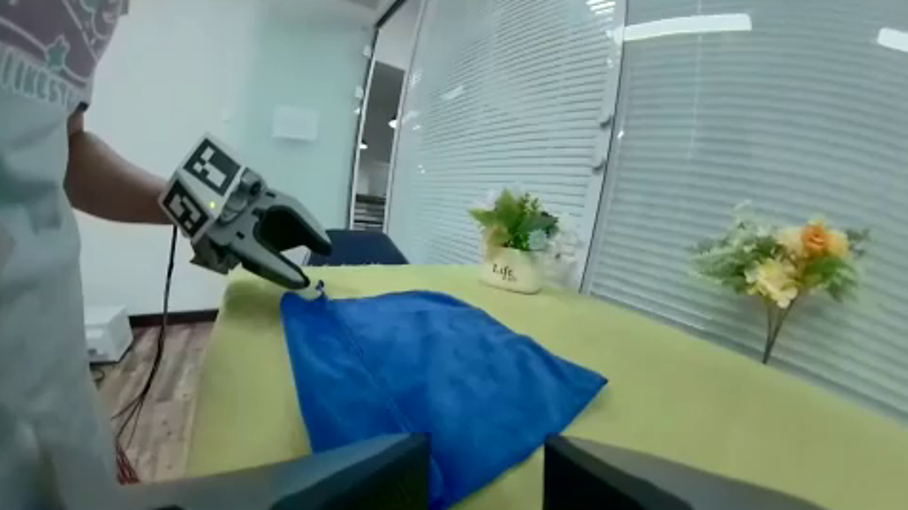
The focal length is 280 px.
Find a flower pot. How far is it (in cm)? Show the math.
Location: (509, 269)
Opposite edges: (483, 265), (539, 274)
Span in pixels = sqrt((539 - 483)**2 + (274 - 265)**2) = 57 px
Actual span ~ 10.7 cm
Depth = focal length * actual span / span in pixels = 280 * 10.7 / 57 = 52.6 cm
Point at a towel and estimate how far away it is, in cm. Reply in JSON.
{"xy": [408, 360], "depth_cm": 23.5}
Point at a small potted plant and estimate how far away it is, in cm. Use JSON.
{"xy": [518, 229], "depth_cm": 50.0}
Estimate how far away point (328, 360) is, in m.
0.203
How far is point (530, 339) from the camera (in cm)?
30.5
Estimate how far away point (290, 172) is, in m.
1.699
